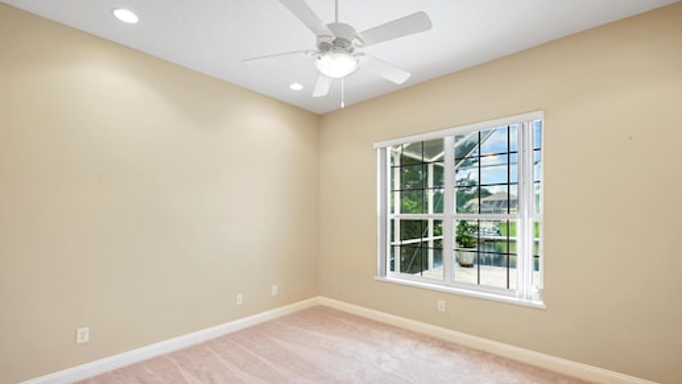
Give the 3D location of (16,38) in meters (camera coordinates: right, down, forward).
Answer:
(-2.30, -1.08, 2.30)

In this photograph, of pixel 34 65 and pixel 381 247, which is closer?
pixel 34 65

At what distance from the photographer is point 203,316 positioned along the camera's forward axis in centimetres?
328

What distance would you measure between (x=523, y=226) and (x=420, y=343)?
1489 millimetres

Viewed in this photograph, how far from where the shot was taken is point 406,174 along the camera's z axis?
4025mm

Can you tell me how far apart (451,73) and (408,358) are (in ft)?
9.21

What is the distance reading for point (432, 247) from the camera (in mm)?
3781

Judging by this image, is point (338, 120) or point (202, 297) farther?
point (338, 120)

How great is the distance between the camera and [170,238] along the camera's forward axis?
3090mm

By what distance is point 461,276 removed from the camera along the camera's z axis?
3.48 metres

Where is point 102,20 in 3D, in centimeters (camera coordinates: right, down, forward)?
(-180, -129, 246)

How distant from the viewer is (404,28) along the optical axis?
5.92 ft

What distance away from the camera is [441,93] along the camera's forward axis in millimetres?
3508

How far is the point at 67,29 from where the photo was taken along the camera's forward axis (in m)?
2.53

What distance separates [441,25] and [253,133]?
2.29 m

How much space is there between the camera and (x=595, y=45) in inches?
103

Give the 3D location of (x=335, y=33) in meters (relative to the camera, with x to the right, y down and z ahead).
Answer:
(-0.03, -0.88, 1.84)

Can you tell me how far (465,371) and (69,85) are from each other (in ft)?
12.8

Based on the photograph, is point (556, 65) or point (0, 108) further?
point (556, 65)

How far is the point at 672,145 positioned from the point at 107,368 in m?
4.56

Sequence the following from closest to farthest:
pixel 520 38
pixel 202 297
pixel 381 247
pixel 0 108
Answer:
pixel 0 108 < pixel 520 38 < pixel 202 297 < pixel 381 247

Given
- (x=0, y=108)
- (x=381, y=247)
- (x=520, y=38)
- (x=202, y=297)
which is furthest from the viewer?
(x=381, y=247)

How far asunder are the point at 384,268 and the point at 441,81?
2234 millimetres
